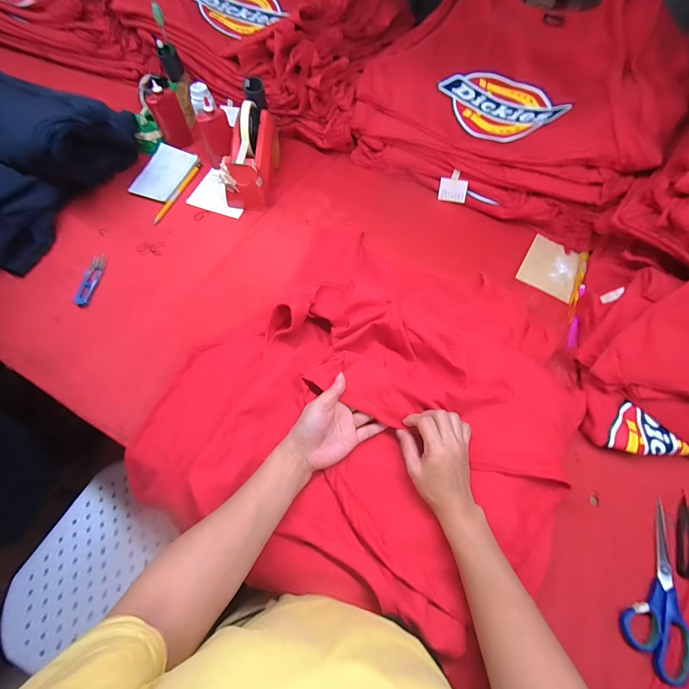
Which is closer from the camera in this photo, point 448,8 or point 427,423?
point 427,423

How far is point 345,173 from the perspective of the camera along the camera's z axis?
0.707m

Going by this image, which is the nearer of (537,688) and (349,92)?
(537,688)

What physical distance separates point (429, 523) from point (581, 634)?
21.1cm

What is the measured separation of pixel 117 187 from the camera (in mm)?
645

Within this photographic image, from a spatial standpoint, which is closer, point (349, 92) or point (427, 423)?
point (427, 423)

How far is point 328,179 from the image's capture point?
69.6 cm

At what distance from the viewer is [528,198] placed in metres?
0.619

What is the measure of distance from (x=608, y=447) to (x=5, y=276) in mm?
975

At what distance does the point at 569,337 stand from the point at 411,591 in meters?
0.460

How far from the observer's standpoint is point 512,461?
0.435m

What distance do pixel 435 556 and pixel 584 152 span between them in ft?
2.111

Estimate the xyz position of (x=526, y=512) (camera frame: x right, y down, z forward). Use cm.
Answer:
(22.8, 21.0, 41.6)

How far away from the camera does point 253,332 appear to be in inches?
20.62

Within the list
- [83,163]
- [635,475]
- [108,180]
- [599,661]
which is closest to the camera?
[599,661]

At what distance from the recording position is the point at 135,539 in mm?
586

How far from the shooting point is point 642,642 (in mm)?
383

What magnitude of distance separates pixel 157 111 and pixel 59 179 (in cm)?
22.6

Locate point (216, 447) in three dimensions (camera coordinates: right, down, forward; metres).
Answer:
(-0.164, 0.132, 0.427)

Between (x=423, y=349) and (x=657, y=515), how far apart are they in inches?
14.91

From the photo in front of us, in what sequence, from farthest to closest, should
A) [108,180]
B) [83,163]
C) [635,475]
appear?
1. [108,180]
2. [83,163]
3. [635,475]

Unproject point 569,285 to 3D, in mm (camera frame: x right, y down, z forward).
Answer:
(409, -108, 607)

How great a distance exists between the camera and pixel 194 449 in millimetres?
434
